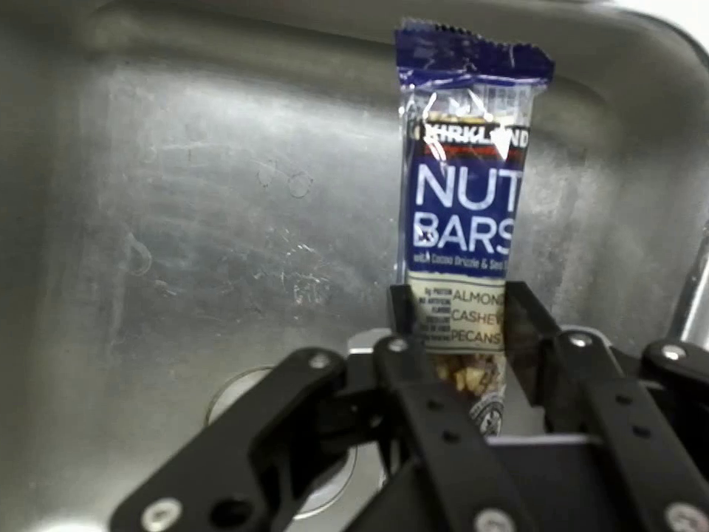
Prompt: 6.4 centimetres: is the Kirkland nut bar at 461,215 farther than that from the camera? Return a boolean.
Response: true

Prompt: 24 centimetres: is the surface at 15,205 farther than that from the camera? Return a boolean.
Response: true

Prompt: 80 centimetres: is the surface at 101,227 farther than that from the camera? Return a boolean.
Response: false

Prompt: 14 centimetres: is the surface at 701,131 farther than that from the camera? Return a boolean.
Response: true

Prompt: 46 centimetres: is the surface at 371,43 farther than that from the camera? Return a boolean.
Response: false

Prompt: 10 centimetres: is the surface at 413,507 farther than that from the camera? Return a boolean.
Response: false

